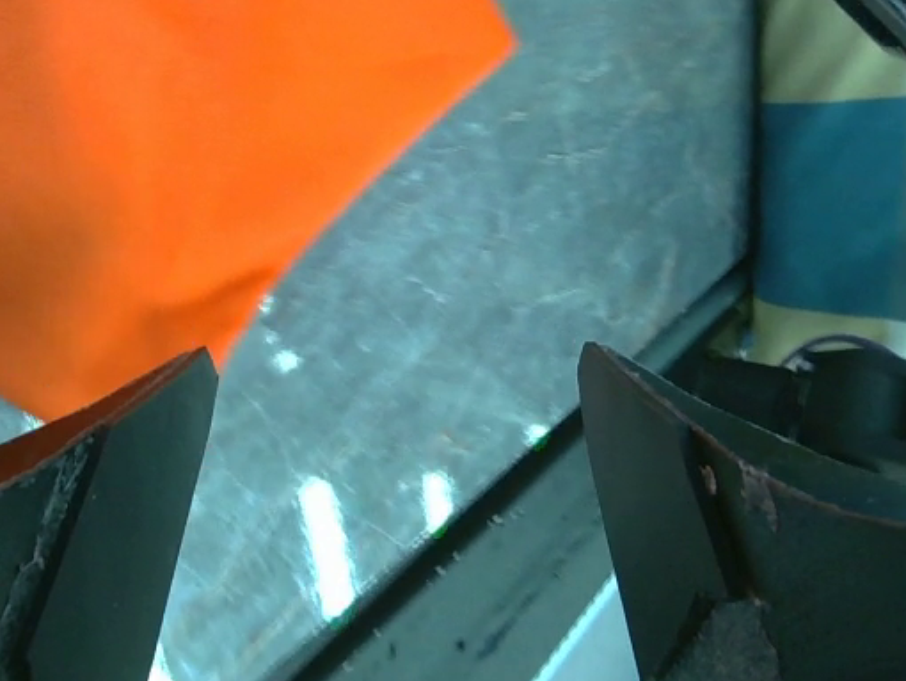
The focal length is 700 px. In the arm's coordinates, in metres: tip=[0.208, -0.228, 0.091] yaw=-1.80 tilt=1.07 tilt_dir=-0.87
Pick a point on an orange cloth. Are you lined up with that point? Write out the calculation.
Orange cloth: pixel (119, 70)
Where the gripper would land if it went straight down: (231, 331)
Offset right in the image ≈ -0.034 m
Offset up in the image ≈ 0.064 m
Image right, in the arm's axes = (cos(yaw), sin(yaw)) = (cos(-1.80), sin(-1.80)) = (-0.227, -0.974)
Image up, in the arm's axes = (-sin(yaw), cos(yaw)) = (0.974, -0.227)
Move = offset right · image right + offset up · image up = -0.034 · (-0.227, -0.974) + 0.064 · (0.974, -0.227) = (0.070, 0.019) m
New position = tip + move = (0.208, -0.228) + (0.070, 0.019) = (0.278, -0.209) m
Distance to move = √(0.070² + 0.019²) = 0.073 m
Lined up (within 0.02 m)? 0.073 ≥ 0.02, so no
